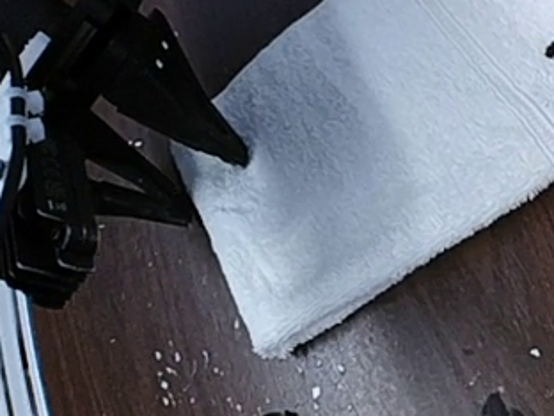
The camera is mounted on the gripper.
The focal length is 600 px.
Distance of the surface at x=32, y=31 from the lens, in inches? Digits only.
8.5
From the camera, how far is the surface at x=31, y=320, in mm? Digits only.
364
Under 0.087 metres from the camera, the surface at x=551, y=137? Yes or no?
No.
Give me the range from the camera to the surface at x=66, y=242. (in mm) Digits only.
167
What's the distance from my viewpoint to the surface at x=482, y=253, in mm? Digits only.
213
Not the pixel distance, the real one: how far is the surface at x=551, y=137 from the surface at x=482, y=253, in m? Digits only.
0.049
